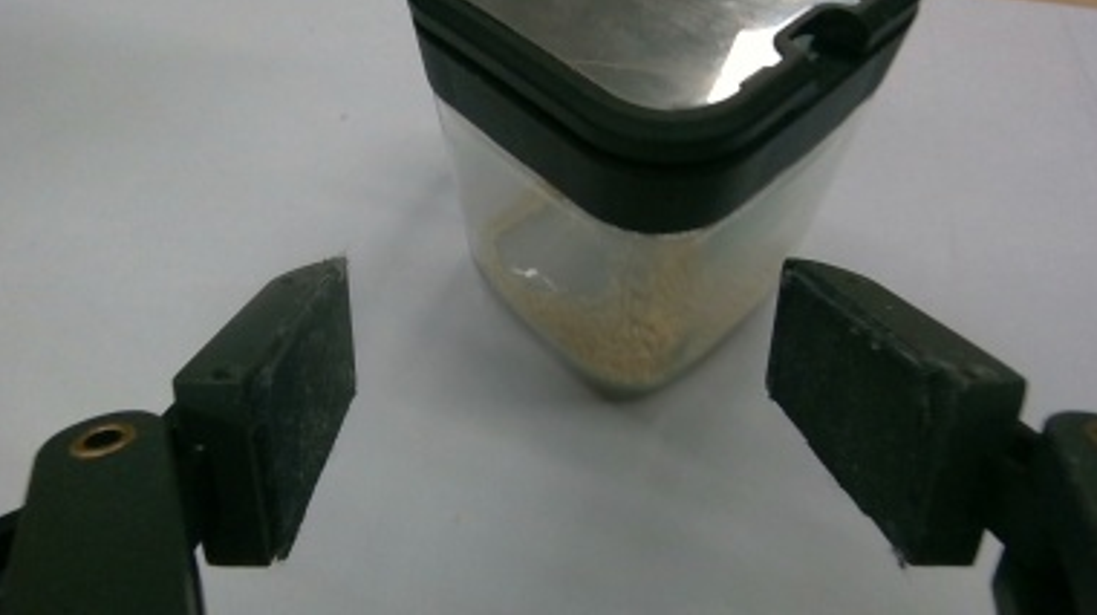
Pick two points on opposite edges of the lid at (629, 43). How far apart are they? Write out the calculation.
Real size ≈ 6.9 cm
Edges: (451, 43), (879, 43)
Size in pixels = 879 − 451 = 428 px
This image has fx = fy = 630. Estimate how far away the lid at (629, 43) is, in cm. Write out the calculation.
Depth = focal length × real size / size in pixels = 630 × 6.9 / 428 = 10.2 cm
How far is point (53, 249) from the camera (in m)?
0.202
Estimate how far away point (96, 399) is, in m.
0.169
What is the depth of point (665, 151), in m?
0.089
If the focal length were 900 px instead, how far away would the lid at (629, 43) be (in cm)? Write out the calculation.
Depth = focal length × real size / size in pixels = 900 × 6.9 / 428 = 14.5 cm
